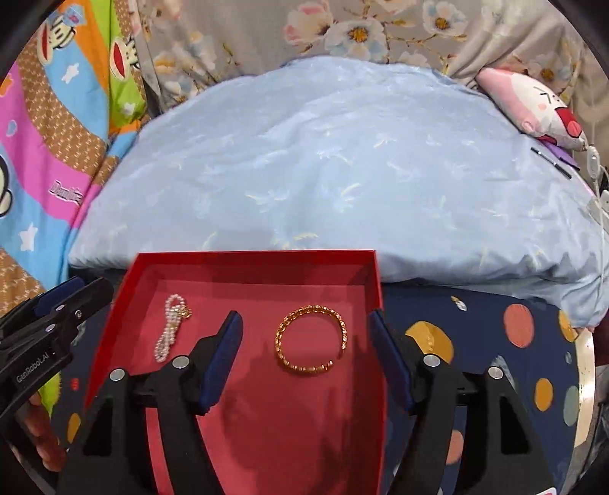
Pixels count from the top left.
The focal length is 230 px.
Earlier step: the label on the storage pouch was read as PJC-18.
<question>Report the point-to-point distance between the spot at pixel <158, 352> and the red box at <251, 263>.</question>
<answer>12.9 cm</answer>
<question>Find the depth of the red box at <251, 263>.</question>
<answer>19.7 cm</answer>
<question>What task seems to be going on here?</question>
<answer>Grippers seem to be handling jewellery in a red open container.</answer>
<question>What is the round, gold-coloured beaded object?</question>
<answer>A bracelet</answer>
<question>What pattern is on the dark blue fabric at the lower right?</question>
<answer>It has a pattern of colourful round spots in shades such as orange, yellow and pink.</answer>
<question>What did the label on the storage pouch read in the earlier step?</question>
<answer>The storage pouch label read PJC-18.</answer>
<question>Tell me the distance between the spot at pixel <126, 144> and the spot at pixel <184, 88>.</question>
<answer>46.4 cm</answer>
